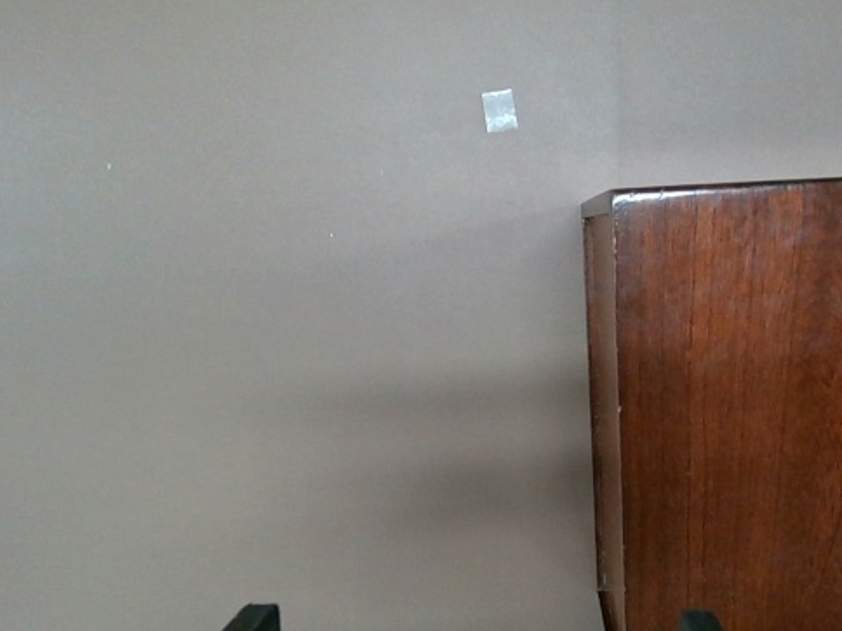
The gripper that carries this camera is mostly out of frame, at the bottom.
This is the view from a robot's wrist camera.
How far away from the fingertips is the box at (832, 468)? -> Distance is 26.6 centimetres.
